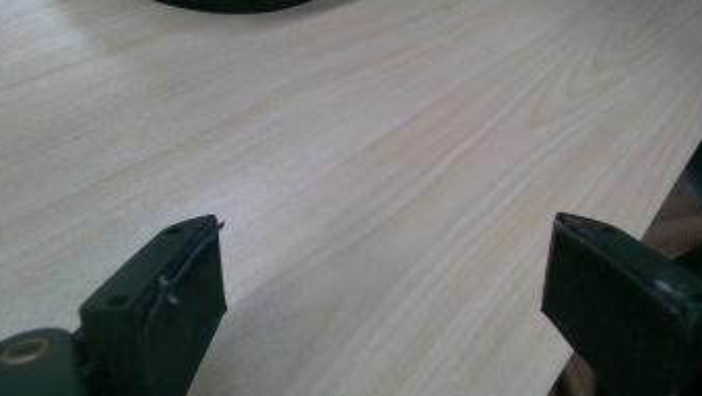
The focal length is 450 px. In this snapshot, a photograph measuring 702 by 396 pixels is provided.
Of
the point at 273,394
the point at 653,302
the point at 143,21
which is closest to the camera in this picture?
the point at 653,302

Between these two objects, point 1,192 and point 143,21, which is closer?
point 1,192

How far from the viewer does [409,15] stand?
0.231 meters

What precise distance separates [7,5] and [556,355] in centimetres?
23.1

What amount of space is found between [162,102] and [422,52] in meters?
0.125

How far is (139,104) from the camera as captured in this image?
154 mm

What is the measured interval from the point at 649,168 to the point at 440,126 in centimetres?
12.1

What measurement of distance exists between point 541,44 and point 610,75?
47 millimetres

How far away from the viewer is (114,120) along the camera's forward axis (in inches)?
5.81

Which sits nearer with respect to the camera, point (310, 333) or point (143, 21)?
point (310, 333)

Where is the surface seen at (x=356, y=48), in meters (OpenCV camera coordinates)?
(0.002, -0.068, 0.205)

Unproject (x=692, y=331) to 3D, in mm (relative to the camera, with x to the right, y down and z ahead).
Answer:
(48, 19, 63)

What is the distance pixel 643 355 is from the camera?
7.0 centimetres

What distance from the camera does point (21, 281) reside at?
0.377 ft

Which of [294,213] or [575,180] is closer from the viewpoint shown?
[294,213]

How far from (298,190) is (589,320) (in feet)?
0.330

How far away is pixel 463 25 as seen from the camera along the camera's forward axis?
24.3 centimetres

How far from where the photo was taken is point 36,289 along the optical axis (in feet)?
0.377

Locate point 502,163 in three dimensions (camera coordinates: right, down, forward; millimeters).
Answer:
(67, -15, 199)

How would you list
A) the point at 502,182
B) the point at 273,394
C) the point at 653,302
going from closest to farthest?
the point at 653,302
the point at 273,394
the point at 502,182

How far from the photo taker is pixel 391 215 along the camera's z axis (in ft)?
0.541

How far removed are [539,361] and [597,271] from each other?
0.089 meters

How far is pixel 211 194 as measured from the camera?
0.478 feet
